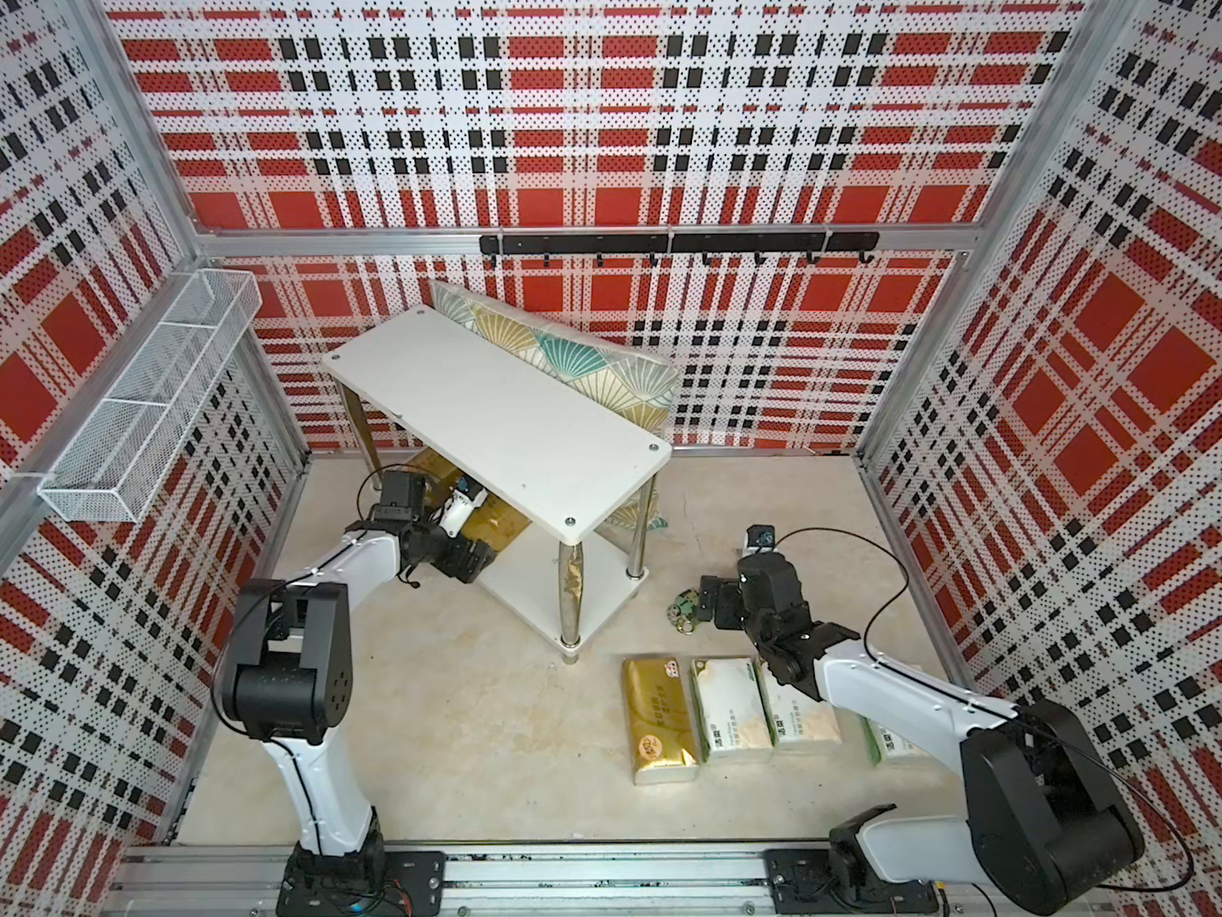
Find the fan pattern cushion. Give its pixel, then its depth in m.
(643, 392), 0.812 m
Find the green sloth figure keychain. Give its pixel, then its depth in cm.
(684, 612), 98.8 cm
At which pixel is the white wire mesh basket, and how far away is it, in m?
(104, 476), 0.690 m
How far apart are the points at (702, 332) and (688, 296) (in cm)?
8.8
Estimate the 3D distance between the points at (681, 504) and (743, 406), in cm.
25.1
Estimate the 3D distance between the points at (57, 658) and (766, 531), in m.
0.858
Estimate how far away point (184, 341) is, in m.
0.858
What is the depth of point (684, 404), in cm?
123.0
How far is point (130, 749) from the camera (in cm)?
78.9
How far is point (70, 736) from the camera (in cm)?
69.1
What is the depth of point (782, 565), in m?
0.691
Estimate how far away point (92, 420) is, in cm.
68.1
